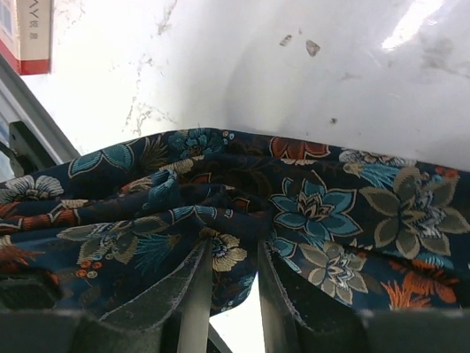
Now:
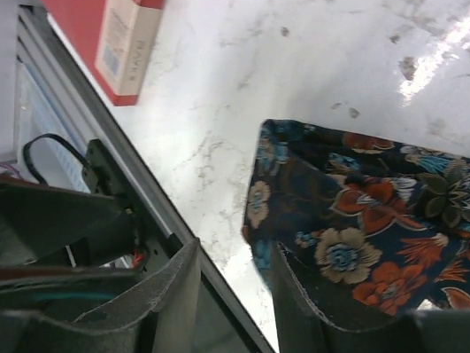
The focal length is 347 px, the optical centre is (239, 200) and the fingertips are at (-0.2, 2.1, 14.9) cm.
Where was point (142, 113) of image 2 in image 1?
[58, 84]
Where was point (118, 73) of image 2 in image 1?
[12, 29]
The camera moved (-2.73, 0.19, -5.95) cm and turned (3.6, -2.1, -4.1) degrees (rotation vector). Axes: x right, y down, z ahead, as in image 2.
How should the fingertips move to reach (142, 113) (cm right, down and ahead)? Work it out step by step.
Match in image 1: (58, 84)
Lens distortion: small
With the camera's turn undone = (58, 84) rotated by (-3.6, 2.1, 4.1) degrees = (85, 98)
Disparity in x = 85 - 142 = -57 px
Pixels from centre = 85 - 239 = -154 px
Depth = (focal length · move right - pixels from centre · move ahead) / disparity = (347 · (-2.73) - (-154) · (-5.95)) / (-57) = (-947.31 - 916.3) / (-57) = -1863.61 / (-57) = 32.7 cm
Right of the camera = (x - centre x) · depth / focal length = (142 - 239) · 32.7 / 347 = -9.1 cm
Down from the camera = (y - centre y) · depth / focal length = (113 - 200) · 32.7 / 347 = -8.2 cm
From the fingertips = (right, down, depth) - fingertips = (-9.1, -8.2, 32.7) - (-0.2, 2.1, 14.9) = (-8.9, -10.3, 17.8) cm
Between the fingers? no
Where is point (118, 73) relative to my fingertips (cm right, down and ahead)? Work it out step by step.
Match in image 1: (12, 29)
Lens distortion: small
With the camera's turn undone = (12, 29) rotated by (-3.6, 2.1, 4.1) degrees = (47, 44)
Disparity in x = 47 - 118 = -71 px
Pixels from centre = 47 - 239 = -192 px
Depth = (focal length · move right - pixels from centre · move ahead) / disparity = (347 · (-2.73) - (-192) · (-5.95)) / (-71) = (-947.31 - 1142.4) / (-71) = -2089.71 / (-71) = 29.4 cm
Right of the camera = (x - centre x) · depth / focal length = (118 - 239) · 29.4 / 347 = -10.3 cm
Down from the camera = (y - centre y) · depth / focal length = (73 - 200) · 29.4 / 347 = -10.8 cm
From the fingertips = (right, down, depth) - fingertips = (-10.3, -10.8, 29.4) - (-0.2, 2.1, 14.9) = (-10.1, -12.9, 14.5) cm
Between the fingers? no
